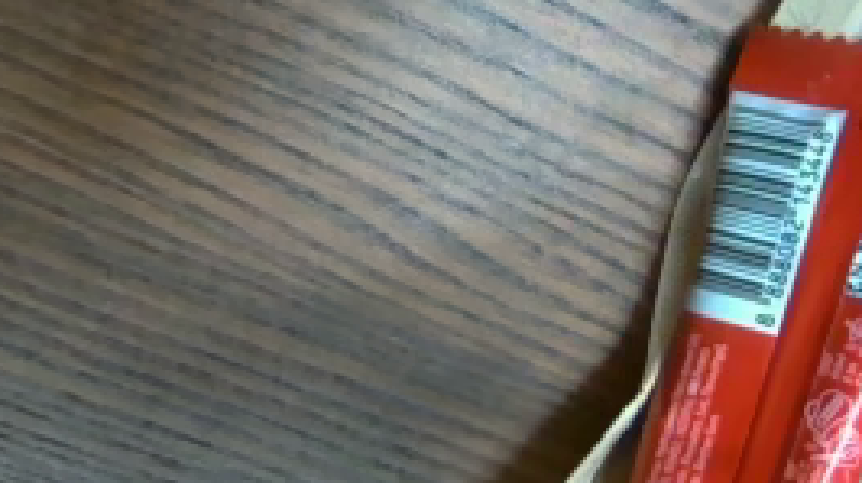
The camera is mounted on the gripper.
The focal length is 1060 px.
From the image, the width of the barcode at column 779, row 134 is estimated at 1.3 cm.
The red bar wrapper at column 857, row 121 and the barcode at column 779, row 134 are 1.0 cm apart.
